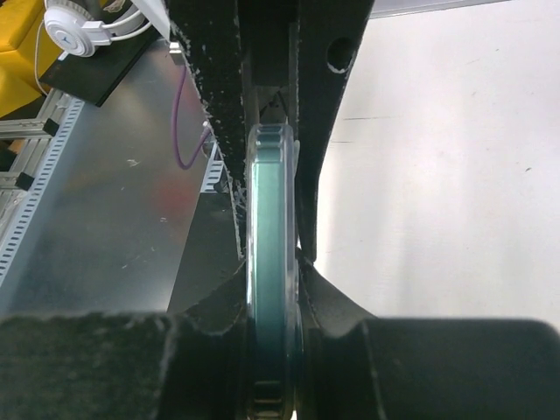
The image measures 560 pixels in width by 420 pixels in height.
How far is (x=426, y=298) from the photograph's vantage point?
383 millimetres

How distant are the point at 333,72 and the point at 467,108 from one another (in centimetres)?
44.6

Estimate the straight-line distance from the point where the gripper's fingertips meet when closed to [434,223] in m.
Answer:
0.324

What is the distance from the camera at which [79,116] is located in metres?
0.692

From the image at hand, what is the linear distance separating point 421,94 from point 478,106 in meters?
0.076

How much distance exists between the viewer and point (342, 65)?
9.8cm

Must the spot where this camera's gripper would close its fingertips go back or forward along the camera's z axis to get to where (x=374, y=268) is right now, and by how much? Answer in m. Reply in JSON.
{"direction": "forward", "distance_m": 0.263}

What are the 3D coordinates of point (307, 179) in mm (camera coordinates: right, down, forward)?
(9, -12, 121)

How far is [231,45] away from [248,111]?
24 millimetres

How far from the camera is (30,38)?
173.5 cm

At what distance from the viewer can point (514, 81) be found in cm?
45.6

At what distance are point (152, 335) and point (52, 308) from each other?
59.8 cm

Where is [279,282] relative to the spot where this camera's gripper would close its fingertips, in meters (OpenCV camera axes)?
(0.001, -0.002, -0.072)

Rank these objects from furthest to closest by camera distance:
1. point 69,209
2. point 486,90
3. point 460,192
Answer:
point 69,209, point 486,90, point 460,192

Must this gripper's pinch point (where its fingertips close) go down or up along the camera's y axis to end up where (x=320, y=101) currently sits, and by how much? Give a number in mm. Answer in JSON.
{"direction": "up", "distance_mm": 52}

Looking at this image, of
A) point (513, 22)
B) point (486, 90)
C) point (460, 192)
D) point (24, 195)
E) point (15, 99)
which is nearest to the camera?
point (460, 192)

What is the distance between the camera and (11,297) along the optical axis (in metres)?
0.550

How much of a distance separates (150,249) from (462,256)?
1.381ft

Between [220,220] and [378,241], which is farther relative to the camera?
[220,220]

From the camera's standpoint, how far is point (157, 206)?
54.0cm

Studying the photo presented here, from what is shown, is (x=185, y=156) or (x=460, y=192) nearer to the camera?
(x=460, y=192)

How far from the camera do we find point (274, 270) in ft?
0.255

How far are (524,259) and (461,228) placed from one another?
0.070 meters

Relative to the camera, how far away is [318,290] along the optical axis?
0.095m

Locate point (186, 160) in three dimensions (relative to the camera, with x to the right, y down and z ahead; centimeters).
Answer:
(-15.6, -9.0, 56.5)

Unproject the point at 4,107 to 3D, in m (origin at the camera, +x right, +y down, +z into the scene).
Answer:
(-1.487, -0.578, 1.820)
